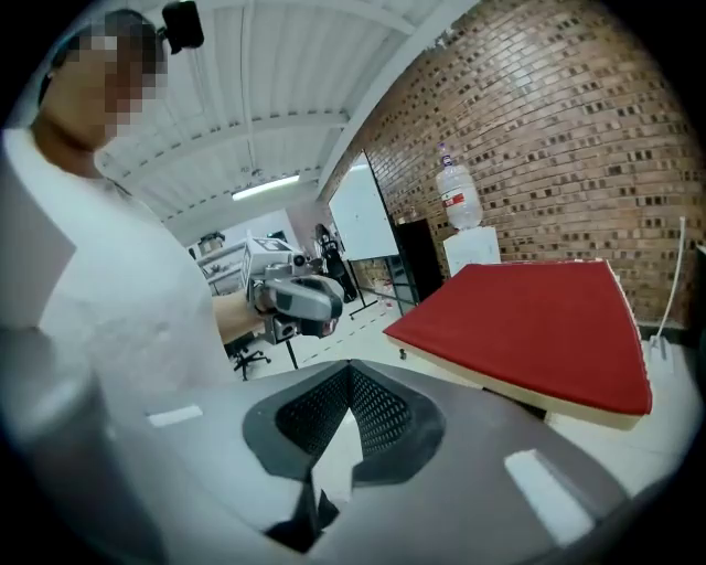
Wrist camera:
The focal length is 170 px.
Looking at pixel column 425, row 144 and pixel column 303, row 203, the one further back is pixel column 303, row 203.
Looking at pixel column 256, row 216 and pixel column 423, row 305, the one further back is pixel column 256, row 216.
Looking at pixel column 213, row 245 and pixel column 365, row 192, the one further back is pixel column 213, row 245.
